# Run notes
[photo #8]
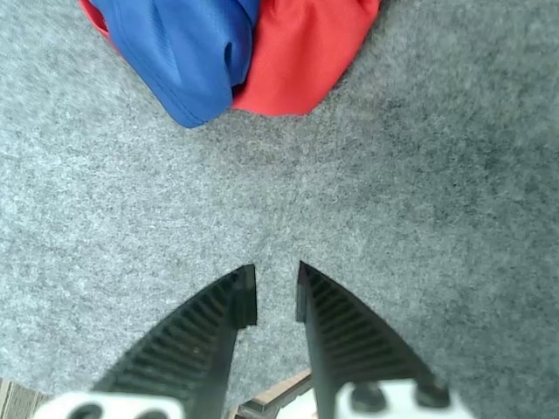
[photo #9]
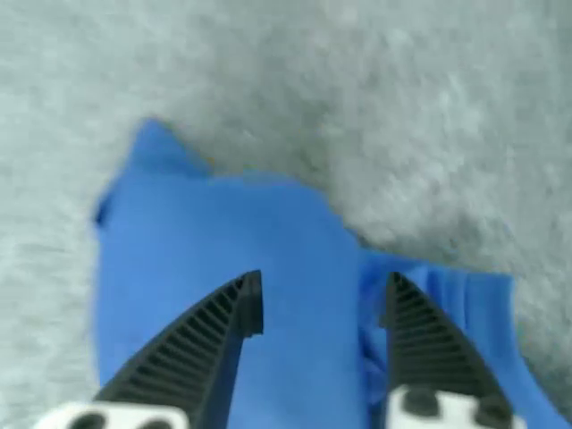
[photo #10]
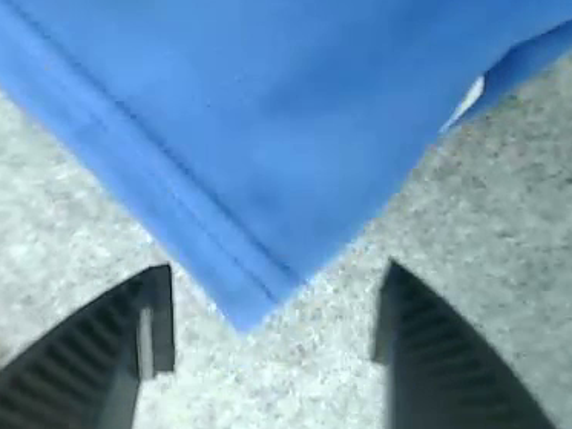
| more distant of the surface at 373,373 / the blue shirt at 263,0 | the surface at 373,373 |
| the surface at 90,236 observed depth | 0.20 m |
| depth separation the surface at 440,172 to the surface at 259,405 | 0.03 m |
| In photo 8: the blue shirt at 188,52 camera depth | 0.16 m |
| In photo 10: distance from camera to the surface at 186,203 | 0.19 m |
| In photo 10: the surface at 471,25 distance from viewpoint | 0.18 m |
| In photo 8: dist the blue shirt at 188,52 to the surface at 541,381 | 0.26 m |
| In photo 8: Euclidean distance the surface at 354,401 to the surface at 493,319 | 0.19 m |
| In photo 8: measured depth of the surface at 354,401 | 0.07 m |
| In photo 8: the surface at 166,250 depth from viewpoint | 0.23 m |
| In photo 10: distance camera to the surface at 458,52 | 0.18 m |
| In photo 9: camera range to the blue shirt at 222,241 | 0.20 m |
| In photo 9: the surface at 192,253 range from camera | 0.20 m |
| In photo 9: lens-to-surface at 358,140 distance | 0.20 m |
